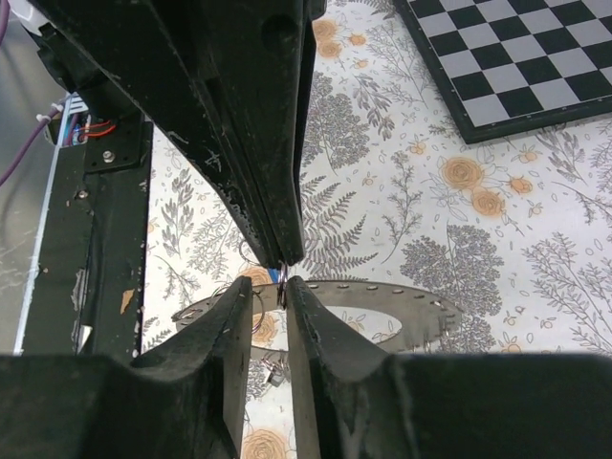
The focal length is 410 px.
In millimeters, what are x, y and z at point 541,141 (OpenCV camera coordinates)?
(242, -91, 446)

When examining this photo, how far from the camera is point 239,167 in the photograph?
10.9 centimetres

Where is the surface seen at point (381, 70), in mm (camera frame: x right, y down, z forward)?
(90, -194, 513)

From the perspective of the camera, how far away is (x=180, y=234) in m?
0.43

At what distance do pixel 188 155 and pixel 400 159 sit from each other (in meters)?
0.37

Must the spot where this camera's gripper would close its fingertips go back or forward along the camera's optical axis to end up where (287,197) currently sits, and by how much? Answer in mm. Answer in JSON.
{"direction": "back", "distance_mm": 29}

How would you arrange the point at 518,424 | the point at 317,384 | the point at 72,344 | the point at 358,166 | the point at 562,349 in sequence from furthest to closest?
the point at 358,166, the point at 72,344, the point at 562,349, the point at 317,384, the point at 518,424

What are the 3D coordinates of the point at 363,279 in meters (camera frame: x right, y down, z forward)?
(0.053, 0.047, 0.391)

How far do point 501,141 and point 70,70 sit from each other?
0.46 m

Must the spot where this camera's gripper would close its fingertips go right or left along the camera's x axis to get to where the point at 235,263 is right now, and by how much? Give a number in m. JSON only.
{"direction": "left", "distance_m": 0.057}

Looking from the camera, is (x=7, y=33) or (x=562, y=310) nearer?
(x=562, y=310)

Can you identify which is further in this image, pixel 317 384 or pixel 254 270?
pixel 254 270

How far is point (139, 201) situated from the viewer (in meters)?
0.45

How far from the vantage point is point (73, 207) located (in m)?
0.45

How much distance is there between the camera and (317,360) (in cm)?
7.4

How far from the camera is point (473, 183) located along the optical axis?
430mm

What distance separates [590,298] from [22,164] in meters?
0.63

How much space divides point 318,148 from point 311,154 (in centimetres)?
1.1

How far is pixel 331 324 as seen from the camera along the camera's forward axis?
0.320ft

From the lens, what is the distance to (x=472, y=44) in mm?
490

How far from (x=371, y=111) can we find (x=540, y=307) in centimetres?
26.5

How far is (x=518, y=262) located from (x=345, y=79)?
28.4cm

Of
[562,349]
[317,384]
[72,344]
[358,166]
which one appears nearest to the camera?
[317,384]

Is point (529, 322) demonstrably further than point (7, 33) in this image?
No

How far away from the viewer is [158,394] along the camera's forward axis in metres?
0.04

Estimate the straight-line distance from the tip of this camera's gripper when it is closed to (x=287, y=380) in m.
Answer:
0.23

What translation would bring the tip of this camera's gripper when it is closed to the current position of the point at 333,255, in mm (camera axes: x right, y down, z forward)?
(39, 6, 256)
